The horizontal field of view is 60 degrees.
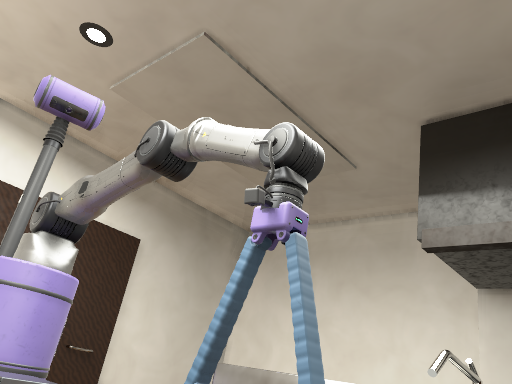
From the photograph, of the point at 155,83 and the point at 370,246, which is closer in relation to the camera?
the point at 155,83

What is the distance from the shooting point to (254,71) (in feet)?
7.910

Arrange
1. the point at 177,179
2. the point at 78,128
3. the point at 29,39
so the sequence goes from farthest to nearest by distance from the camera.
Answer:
the point at 78,128 > the point at 29,39 > the point at 177,179

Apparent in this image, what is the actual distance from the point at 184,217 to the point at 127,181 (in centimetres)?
315.2

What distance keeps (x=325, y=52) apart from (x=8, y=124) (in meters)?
2.368

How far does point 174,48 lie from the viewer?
2.358 metres

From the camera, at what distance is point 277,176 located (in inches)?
27.76

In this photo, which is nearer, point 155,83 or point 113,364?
point 155,83

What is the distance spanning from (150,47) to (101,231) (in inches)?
68.62

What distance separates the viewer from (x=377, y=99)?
2.439 m

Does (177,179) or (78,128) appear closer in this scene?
(177,179)

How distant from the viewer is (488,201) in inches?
83.03

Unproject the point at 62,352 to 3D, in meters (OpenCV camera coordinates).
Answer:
(-1.400, 1.161, 3.194)

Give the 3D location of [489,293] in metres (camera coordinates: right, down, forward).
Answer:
(1.486, 0.646, 2.811)

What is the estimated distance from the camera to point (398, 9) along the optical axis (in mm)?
1876

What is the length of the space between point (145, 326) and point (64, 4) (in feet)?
8.556

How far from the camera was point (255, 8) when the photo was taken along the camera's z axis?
2.011m

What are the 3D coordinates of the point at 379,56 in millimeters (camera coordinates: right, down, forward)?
(599, -657, 2143)

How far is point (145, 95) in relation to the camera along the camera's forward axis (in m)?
2.778

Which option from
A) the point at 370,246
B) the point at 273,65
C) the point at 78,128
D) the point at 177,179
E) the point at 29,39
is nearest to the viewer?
the point at 177,179

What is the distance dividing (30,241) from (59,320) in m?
0.249

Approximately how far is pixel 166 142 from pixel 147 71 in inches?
66.81

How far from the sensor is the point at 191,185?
4.005 metres
